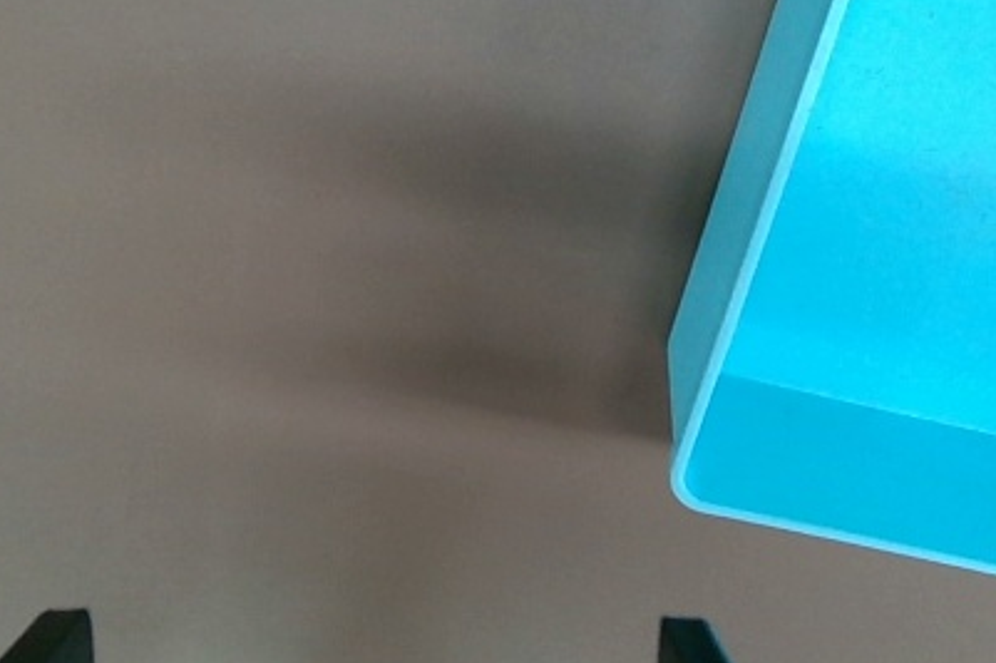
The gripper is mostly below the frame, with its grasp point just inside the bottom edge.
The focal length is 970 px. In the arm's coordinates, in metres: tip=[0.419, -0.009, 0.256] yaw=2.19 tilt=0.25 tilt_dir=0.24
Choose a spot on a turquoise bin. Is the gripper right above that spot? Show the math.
Turquoise bin: pixel (952, 348)
Spot straight below the gripper: (472, 227)
Gap right in the image ≈ 0.205 m
Gap up in the image ≈ -0.050 m
Image right, in the arm's axes = (cos(yaw), sin(yaw)) = (cos(2.19), sin(2.19)) = (-0.580, 0.814)
Image up, in the arm's axes = (-sin(yaw), cos(yaw)) = (-0.814, -0.580)
Move = gap right × image right + gap up × image up = 0.205 × (-0.580, 0.814) + (-0.050) × (-0.814, -0.580) = (-0.078, 0.196) m
New position = tip + move = (0.419, -0.009) + (-0.078, 0.196) = (0.341, 0.187) m
Length of the move = √((-0.078)² + 0.196²) = 0.211 m
Lined up (within 0.02 m)? 0.211 ≥ 0.02, so no
